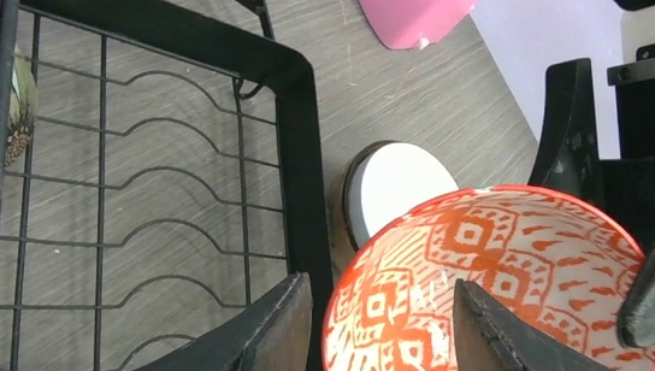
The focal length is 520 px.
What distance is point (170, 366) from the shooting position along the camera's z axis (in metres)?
0.084

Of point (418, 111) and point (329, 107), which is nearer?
point (329, 107)

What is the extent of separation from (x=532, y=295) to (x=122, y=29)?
0.304 metres

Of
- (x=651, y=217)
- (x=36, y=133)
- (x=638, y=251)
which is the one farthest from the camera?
(x=36, y=133)

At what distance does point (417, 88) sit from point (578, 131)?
0.357 metres

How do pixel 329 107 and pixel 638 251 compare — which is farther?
pixel 329 107

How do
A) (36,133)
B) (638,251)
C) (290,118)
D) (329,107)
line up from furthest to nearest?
(329,107), (290,118), (36,133), (638,251)

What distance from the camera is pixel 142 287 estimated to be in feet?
1.045

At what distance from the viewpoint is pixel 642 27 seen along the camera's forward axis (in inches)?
8.74

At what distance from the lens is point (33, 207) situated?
0.300 metres

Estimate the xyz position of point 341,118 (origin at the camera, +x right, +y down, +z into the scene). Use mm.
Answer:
(14, -61, 491)

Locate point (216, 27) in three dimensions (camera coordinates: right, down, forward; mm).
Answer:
(-72, -104, 362)

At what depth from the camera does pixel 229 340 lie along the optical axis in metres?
0.095

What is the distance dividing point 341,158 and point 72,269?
243 millimetres

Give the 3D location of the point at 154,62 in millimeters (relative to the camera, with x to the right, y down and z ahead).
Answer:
(-116, -84, 378)

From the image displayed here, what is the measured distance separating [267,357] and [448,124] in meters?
0.528

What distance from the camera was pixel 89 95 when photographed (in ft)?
1.127

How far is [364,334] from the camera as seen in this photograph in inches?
7.10

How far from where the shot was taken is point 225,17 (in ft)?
1.473

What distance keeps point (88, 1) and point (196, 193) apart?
0.129 m

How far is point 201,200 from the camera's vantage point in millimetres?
363

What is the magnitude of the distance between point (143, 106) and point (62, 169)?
72 mm

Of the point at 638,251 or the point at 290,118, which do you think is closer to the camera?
the point at 638,251
